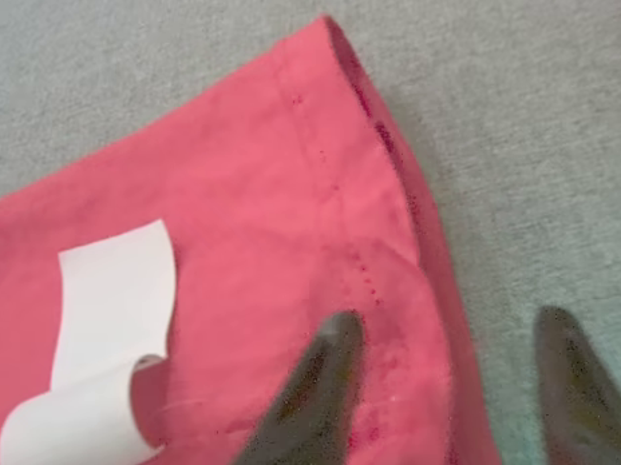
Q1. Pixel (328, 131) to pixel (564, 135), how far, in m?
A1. 0.05

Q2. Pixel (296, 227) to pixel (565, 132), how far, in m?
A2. 0.06

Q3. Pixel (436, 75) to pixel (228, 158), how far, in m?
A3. 0.06

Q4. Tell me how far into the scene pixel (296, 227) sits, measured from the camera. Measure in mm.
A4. 146

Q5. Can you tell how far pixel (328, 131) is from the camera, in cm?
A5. 15

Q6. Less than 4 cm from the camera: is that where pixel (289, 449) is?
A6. No.

